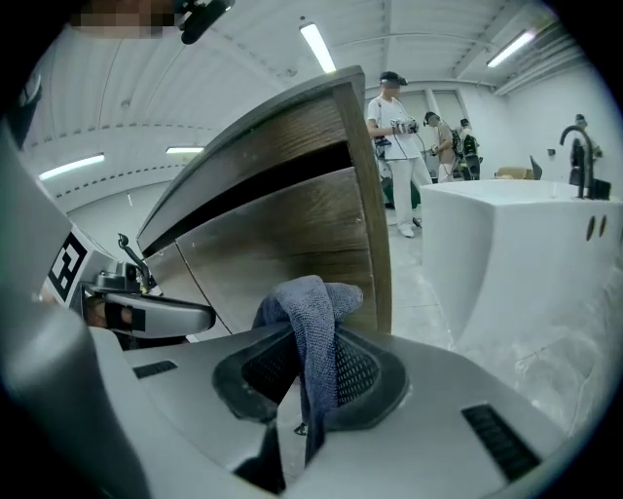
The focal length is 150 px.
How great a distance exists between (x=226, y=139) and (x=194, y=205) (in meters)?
0.12

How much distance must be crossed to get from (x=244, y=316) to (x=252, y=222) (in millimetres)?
213

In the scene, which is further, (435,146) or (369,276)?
(435,146)

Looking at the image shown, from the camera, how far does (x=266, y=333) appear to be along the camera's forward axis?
75mm

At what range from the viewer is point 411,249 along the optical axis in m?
1.28

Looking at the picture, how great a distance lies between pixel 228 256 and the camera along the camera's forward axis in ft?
0.71

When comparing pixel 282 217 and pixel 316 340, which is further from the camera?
pixel 282 217

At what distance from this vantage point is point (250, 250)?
19.6cm

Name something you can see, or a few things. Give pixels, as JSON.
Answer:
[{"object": "person", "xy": [397, 157]}, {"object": "white basin", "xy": [505, 244]}]

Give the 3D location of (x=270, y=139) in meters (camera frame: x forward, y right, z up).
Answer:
(0.126, -0.043, 0.111)

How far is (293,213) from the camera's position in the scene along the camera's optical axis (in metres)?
0.15

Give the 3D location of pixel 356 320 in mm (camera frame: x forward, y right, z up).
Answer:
(186, 61, -96)

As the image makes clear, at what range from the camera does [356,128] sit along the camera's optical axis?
10.3 cm

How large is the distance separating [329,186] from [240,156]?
0.351 ft

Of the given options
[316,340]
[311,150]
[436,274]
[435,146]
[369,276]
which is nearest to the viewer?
[316,340]

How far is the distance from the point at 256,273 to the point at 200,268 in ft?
0.51

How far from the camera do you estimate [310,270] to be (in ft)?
0.59

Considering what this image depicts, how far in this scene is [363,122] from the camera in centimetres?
9.9
